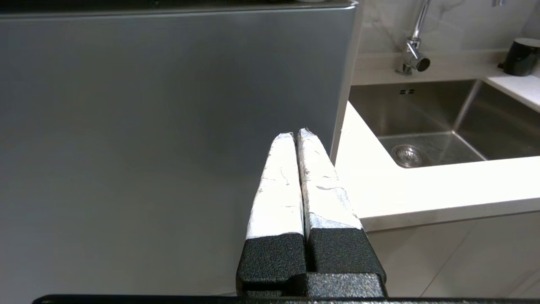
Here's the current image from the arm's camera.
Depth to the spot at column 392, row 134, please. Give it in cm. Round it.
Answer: That's 96 centimetres.
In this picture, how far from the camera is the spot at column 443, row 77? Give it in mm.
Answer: Estimated at 867 millimetres.
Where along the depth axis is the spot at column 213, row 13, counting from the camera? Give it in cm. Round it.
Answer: Roughly 15 centimetres.
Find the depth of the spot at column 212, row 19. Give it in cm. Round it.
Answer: I'd say 15 centimetres.
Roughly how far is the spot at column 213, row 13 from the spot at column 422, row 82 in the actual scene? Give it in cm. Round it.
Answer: It comes to 89 centimetres.
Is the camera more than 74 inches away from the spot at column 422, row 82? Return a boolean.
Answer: false
